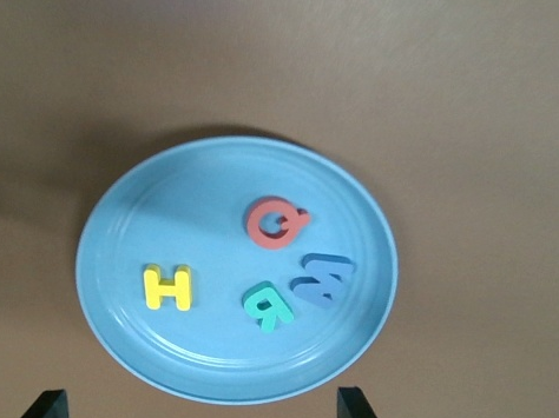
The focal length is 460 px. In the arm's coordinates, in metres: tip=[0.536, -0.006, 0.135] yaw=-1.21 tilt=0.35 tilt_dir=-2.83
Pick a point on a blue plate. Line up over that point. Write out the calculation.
Blue plate: at (175, 213)
Spot straight below the gripper: (217, 225)
Gap right in the image ≈ -0.026 m
Gap up in the image ≈ 0.010 m
Image right, in the arm's axes = (cos(yaw), sin(yaw)) = (cos(-1.21), sin(-1.21)) = (0.353, -0.936)
Image up, in the arm's axes = (-sin(yaw), cos(yaw)) = (0.936, 0.353)
Move = gap right × image right + gap up × image up = -0.026 × (0.353, -0.936) + 0.010 × (0.936, 0.353) = (0.000, 0.028) m
Target = tip + move = (0.536, -0.006) + (0.000, 0.028) = (0.536, 0.022) m
Length of the move = √(0.000² + 0.028²) = 0.028 m
Lined up before the move (within 0.02 m)? 0.028 ≥ 0.02, so no
